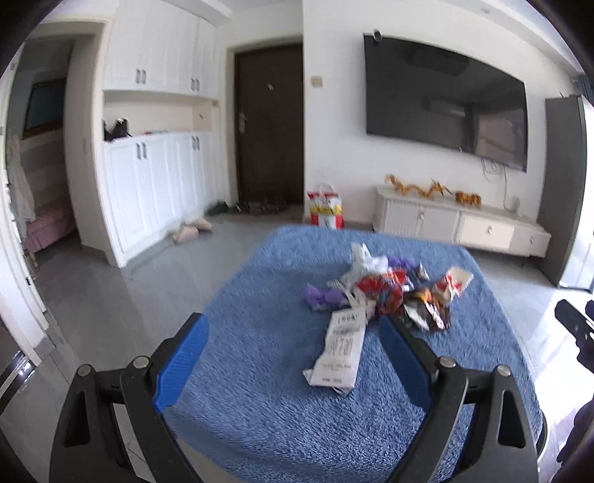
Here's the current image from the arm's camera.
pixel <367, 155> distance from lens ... 158.5 cm
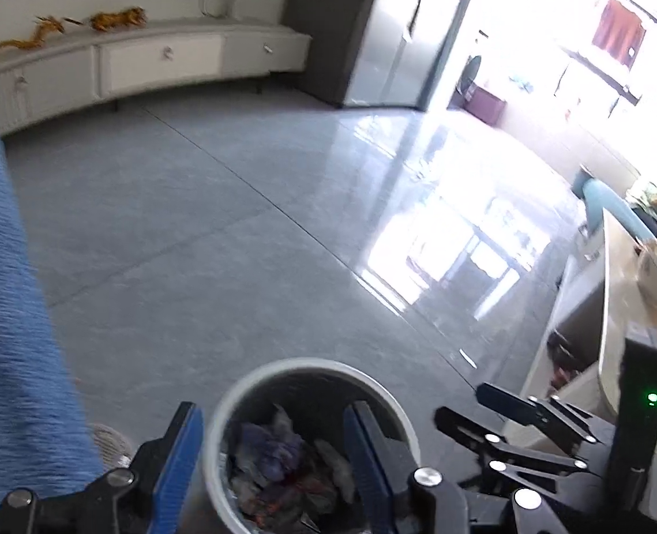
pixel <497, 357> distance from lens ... 88.6 cm
